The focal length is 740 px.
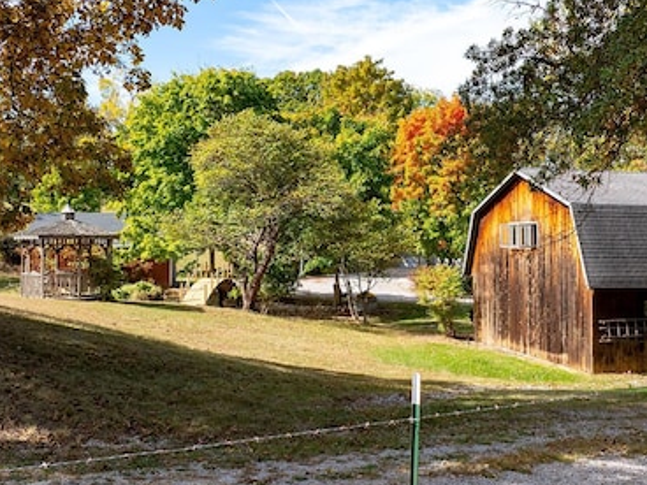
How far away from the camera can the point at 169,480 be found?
7309 millimetres

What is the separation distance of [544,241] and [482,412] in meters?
12.0

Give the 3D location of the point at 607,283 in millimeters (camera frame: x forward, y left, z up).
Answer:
(19512, -7542, -1092)

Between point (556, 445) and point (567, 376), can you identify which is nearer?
point (556, 445)

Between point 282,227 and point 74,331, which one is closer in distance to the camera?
point 74,331

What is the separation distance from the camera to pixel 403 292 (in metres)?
45.7

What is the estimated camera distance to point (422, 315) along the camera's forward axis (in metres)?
35.2

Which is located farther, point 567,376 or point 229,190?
point 229,190

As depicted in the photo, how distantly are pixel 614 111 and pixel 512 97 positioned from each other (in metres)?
1.81

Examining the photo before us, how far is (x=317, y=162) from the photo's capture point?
95.7 ft

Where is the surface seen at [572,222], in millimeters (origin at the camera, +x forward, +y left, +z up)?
(20211, -6855, 561)

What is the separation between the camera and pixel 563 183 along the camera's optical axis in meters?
21.3

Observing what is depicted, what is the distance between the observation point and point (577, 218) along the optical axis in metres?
19.9

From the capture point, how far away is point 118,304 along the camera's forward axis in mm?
26604

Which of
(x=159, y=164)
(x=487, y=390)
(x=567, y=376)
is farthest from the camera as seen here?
(x=159, y=164)

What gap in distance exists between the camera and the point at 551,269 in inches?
856

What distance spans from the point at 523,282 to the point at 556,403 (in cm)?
1143

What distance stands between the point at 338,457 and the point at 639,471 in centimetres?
314

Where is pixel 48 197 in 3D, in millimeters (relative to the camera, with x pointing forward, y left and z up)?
(48772, 17835, 2941)

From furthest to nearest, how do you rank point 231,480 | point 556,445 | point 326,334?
point 326,334, point 556,445, point 231,480

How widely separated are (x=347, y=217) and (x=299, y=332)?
19.5 ft

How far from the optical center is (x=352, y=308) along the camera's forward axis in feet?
106

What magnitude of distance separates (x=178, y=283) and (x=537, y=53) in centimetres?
3327
